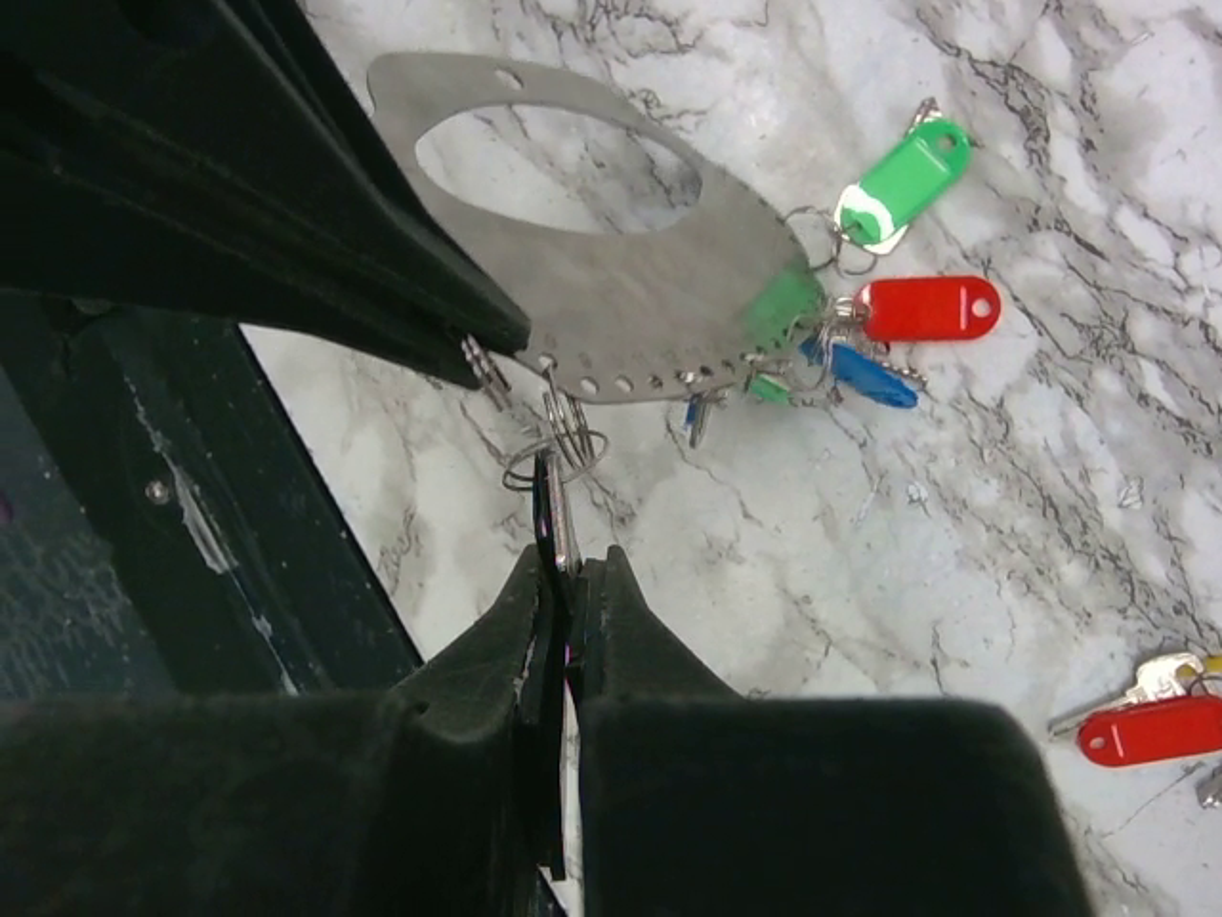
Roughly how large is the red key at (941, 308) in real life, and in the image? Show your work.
True size: about 4.5 cm
Edge pixels: (864, 311), (999, 306)
Size in the image = sqrt((999 - 864)^2 + (311 - 306)^2) = 135 px
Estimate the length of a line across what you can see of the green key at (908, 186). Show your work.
True size: about 2.1 cm
Edge pixels: (884, 159), (926, 207)
Size in the image = sqrt((926 - 884)^2 + (207 - 159)^2) = 64 px
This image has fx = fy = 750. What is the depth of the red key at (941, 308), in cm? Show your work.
Depth = focal length * true size / size in the image = 750 * 4.5 / 135 = 25.0 cm
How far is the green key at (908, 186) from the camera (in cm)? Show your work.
Depth = focal length * true size / size in the image = 750 * 2.1 / 64 = 24.6 cm
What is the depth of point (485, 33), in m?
0.29
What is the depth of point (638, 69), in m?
0.28
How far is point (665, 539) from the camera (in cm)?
29.4
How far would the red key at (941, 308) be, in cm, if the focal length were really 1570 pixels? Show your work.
Depth = focal length * true size / size in the image = 1570 * 4.5 / 135 = 52.3 cm
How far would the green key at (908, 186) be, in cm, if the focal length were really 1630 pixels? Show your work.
Depth = focal length * true size / size in the image = 1630 * 2.1 / 64 = 53.5 cm
